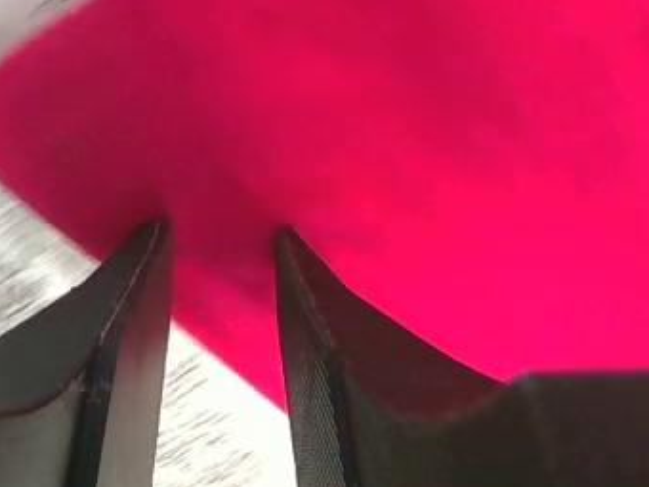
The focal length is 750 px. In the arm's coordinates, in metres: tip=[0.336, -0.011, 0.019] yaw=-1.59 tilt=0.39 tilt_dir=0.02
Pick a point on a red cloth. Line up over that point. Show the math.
Red cloth: pixel (516, 46)
Where the gripper would land: (217, 235)
Offset right in the picture ≈ 0.052 m
Offset up in the picture ≈ 0.042 m
Picture right, in the arm's axes = (cos(yaw), sin(yaw)) = (cos(-1.59), sin(-1.59)) = (-0.019, -1.000)
Picture up, in the arm's axes = (-sin(yaw), cos(yaw)) = (1.000, -0.019)
Move = offset right · picture right + offset up · picture up = 0.052 · (-0.019, -1.000) + 0.042 · (1.000, -0.019) = (0.041, -0.053) m
New position = tip + move = (0.336, -0.011) + (0.041, -0.053) = (0.377, -0.064) m
Distance to move = √(0.041² + (-0.053)²) = 0.067 m
Already lined up (within 0.02 m)? 0.067 ≥ 0.02, so no
